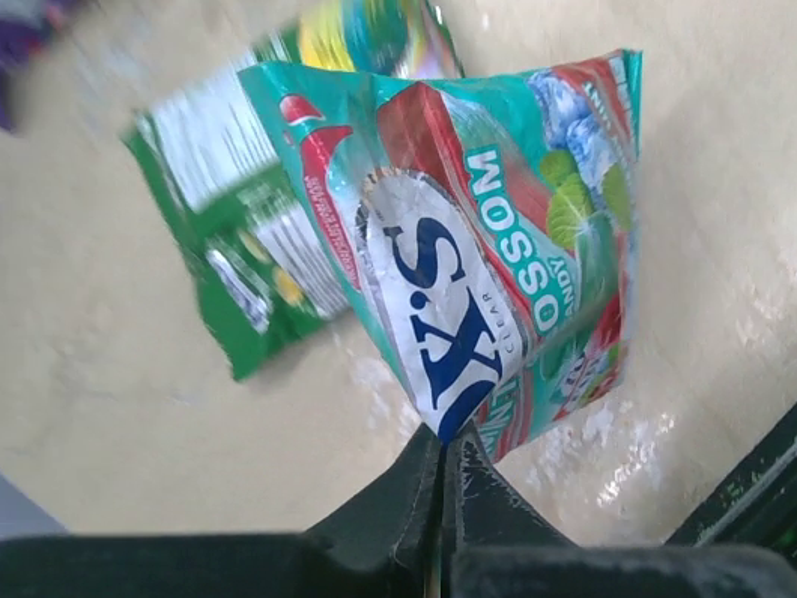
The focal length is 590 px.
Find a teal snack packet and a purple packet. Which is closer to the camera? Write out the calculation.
Teal snack packet: pixel (468, 203), depth ≈ 12.4 cm
Purple packet: pixel (33, 0), depth ≈ 26.4 cm
Comparison: 12.4 < 26.4
Closer: teal snack packet
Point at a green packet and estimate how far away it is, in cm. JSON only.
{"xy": [268, 286], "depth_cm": 25.8}
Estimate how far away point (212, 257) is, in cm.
25.9
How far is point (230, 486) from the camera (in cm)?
30.4
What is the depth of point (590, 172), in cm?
15.2
